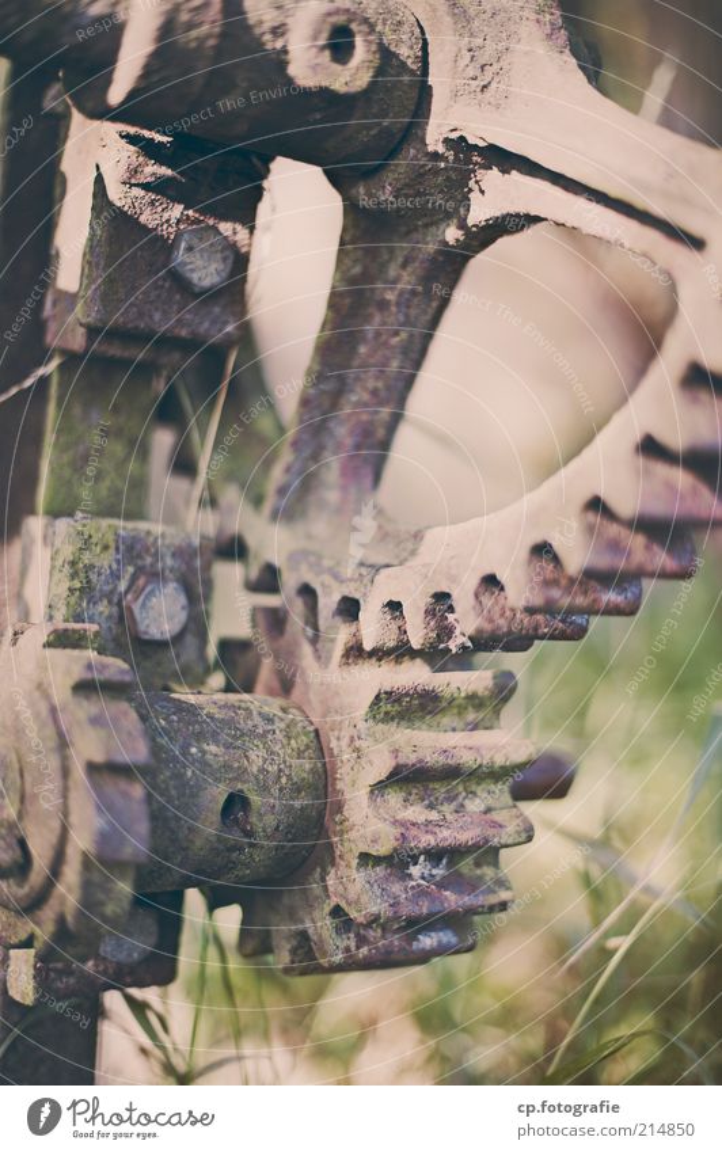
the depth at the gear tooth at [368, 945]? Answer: 74.1 cm
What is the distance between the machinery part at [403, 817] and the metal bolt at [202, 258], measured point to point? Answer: 19.2 cm
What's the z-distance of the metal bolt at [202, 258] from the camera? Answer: 73.7 cm
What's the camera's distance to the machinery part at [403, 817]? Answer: 72.9 cm
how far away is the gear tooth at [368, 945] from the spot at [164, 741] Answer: 10.3 cm
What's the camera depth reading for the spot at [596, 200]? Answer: 68.6 cm
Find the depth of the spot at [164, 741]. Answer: 69.7 cm
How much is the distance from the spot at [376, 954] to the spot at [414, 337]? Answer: 21.0 cm
